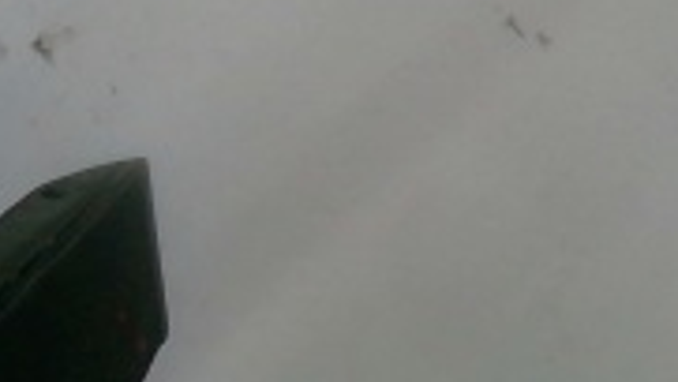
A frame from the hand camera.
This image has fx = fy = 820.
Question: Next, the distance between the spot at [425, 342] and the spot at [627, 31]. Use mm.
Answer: 110 millimetres

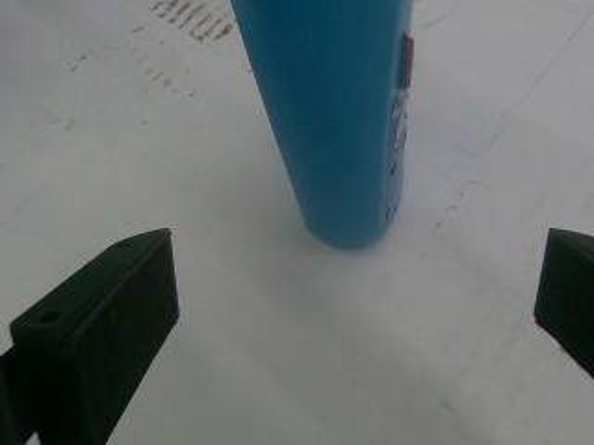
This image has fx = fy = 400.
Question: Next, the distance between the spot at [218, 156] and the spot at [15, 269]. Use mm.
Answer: 157 millimetres

